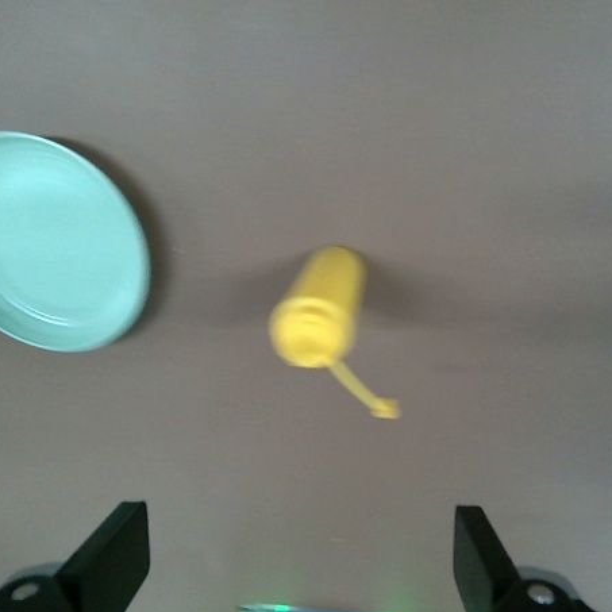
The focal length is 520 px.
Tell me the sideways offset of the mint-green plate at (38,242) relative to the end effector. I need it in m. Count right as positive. -0.264
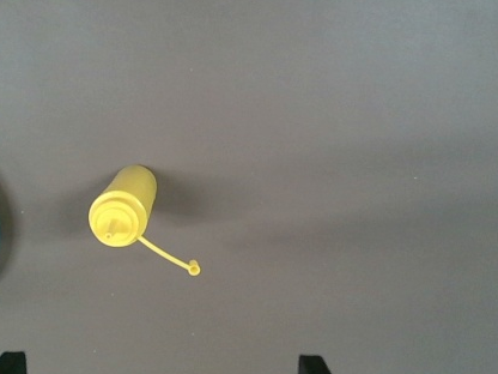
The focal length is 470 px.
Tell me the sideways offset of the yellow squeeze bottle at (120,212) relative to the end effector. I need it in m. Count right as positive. -0.048
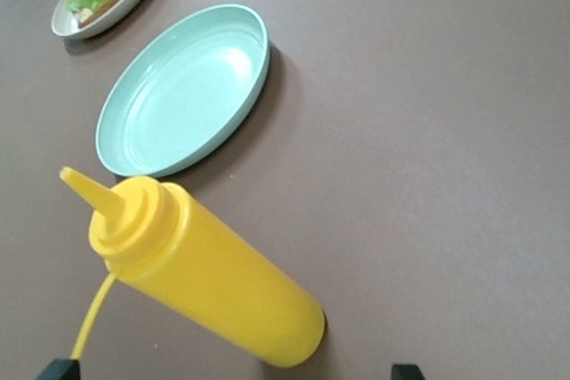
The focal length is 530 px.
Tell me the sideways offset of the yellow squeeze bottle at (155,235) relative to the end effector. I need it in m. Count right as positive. -0.036
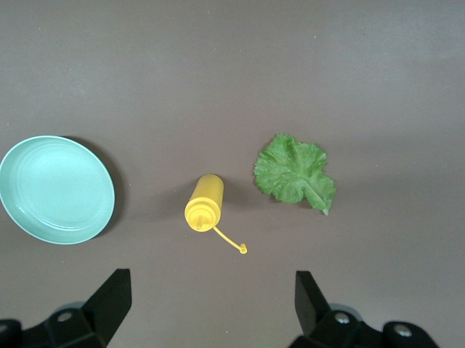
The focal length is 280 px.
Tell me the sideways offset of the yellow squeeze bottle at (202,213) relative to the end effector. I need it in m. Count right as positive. -0.028
